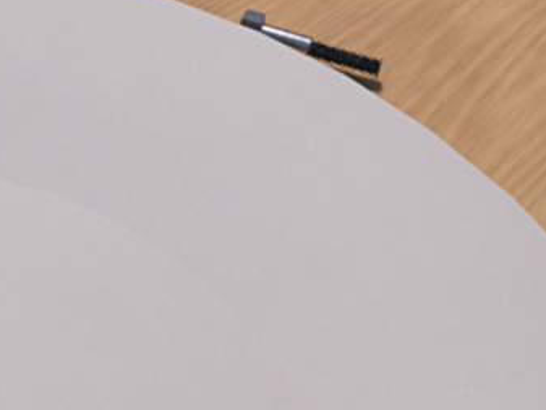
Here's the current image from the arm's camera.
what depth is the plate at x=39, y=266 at 6.9 inches or so.
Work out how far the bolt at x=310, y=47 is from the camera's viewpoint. 9.6 inches from the camera.
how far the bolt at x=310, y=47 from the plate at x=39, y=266 Around 4.0 inches.
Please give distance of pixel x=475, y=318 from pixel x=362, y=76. About 3.8 inches, straight-line.
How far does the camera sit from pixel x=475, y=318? I'd say 6.8 inches.
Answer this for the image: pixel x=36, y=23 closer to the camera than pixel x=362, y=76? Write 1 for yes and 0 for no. 1
